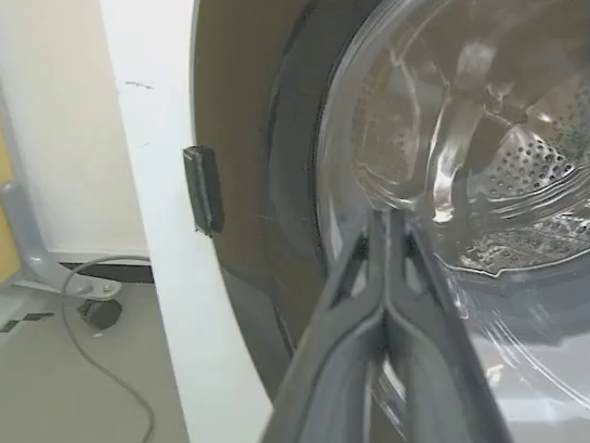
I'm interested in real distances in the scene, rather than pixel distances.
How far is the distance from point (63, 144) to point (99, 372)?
16.04 inches

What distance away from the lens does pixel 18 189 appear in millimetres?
1056

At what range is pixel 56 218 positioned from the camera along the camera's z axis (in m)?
1.116

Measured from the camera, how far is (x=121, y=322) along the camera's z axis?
1063 mm

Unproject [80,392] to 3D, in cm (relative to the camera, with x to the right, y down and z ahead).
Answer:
(-32.9, 26.7, 91.4)

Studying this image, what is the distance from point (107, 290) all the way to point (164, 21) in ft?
2.625

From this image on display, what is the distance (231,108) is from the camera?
1.146ft

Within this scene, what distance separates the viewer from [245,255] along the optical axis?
0.396m

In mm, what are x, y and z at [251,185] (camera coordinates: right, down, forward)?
(-29, -24, 370)

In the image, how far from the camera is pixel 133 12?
1.174ft

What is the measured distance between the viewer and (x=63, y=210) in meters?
1.104

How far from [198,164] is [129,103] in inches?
2.83

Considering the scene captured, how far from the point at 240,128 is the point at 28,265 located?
87.9 centimetres

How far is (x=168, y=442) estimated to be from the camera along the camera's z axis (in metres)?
0.798

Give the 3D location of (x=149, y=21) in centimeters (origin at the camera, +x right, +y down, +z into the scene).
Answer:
(-9.3, -13.0, 35.8)

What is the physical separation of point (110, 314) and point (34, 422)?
0.755 ft

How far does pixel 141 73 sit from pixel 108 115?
0.661 m

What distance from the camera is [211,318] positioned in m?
0.467
